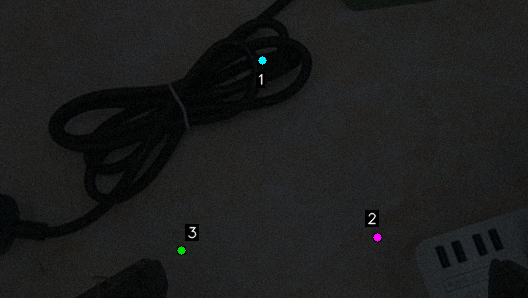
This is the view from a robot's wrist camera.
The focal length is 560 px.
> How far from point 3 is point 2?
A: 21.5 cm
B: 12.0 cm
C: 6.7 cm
B
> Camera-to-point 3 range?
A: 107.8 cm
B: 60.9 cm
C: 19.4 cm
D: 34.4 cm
D
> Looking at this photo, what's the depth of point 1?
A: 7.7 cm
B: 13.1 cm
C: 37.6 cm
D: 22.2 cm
C
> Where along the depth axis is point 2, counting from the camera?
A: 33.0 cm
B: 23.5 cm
A
